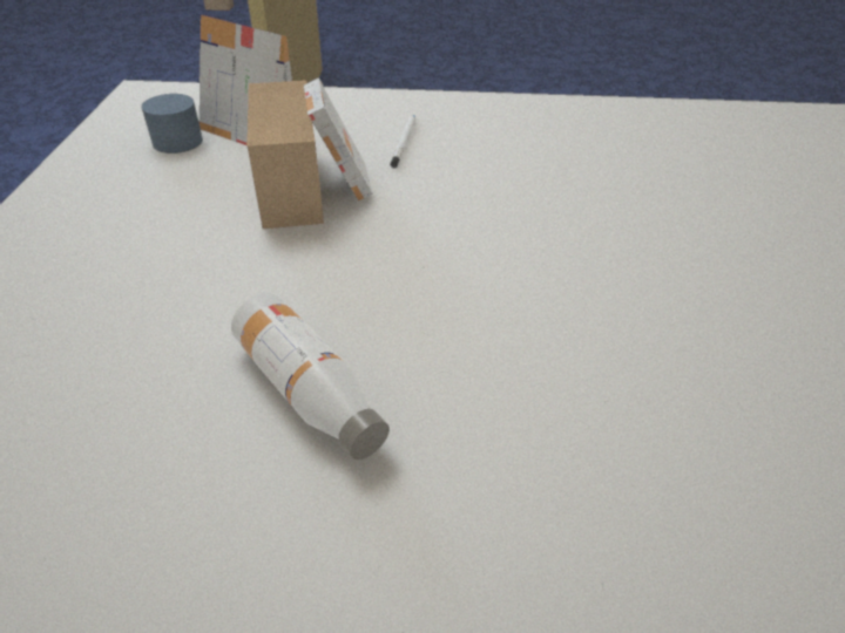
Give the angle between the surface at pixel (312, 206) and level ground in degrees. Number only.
90
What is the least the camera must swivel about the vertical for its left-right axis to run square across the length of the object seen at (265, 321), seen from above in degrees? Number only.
40
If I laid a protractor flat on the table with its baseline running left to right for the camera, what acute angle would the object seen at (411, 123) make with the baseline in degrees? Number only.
80
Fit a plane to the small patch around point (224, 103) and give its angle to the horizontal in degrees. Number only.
72
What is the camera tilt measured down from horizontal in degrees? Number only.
42
